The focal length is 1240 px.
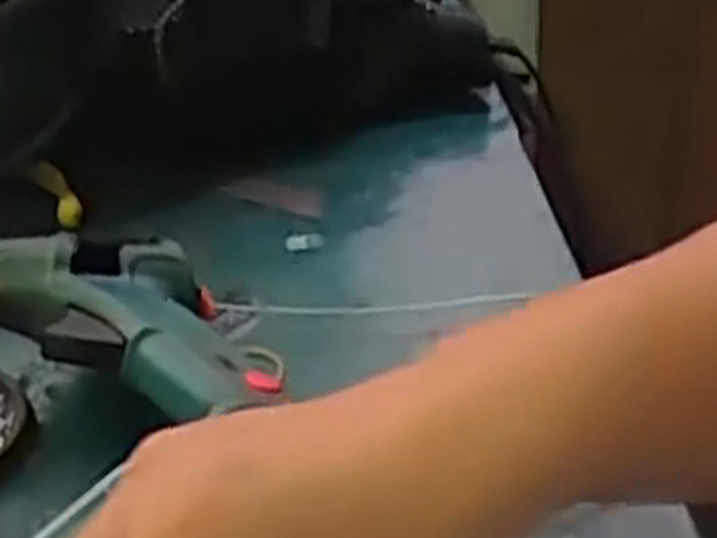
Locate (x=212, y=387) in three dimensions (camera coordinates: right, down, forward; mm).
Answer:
(-46, 38, 390)

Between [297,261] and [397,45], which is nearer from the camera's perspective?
[297,261]

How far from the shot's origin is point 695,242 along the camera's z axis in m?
0.334

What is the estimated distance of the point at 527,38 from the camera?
0.977 meters

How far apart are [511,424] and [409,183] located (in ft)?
0.926

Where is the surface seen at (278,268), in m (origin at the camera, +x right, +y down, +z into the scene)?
(-0.033, 0.000, 0.517)

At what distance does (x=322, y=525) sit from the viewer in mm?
254

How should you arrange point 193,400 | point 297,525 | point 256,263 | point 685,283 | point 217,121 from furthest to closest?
point 217,121
point 256,263
point 193,400
point 685,283
point 297,525

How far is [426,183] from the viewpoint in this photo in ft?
1.841

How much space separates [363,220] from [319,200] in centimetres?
2.2

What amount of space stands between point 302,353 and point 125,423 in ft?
0.343

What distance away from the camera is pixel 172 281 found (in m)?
0.461

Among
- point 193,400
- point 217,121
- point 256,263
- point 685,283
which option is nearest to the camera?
point 685,283

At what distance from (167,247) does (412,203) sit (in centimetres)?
12.8

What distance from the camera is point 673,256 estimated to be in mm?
327

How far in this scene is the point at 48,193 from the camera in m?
0.548

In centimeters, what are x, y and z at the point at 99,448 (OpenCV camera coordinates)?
(-8.8, 6.2, 41.7)

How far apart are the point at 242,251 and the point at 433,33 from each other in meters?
0.152

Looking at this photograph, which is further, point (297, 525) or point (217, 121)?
point (217, 121)

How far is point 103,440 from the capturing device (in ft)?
1.369

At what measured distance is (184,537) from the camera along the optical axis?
0.245 metres

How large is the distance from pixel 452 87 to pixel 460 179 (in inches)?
2.27

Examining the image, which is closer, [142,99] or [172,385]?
[172,385]
